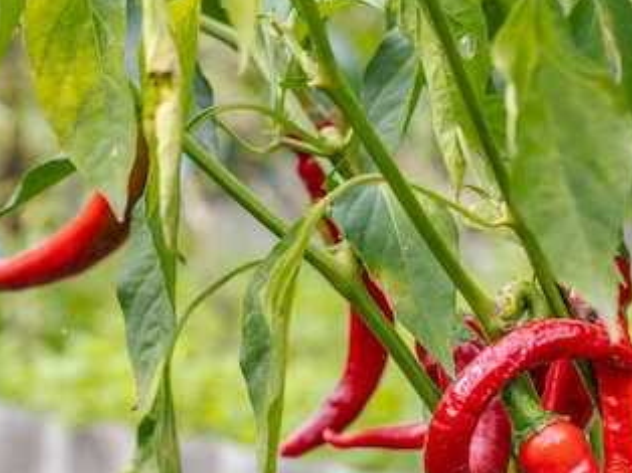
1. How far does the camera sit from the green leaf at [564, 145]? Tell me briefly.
The green leaf at [564, 145] sits 54.5 cm from the camera.
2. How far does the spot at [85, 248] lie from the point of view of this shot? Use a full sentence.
The camera is separated from the spot at [85, 248] by 70.7 cm.
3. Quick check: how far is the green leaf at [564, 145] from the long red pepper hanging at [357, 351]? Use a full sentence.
The actual distance between the green leaf at [564, 145] and the long red pepper hanging at [357, 351] is close to 21.1 cm.
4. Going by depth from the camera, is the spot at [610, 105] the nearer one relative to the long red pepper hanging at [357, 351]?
yes
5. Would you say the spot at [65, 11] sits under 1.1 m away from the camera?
yes
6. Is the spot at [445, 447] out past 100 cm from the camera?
no
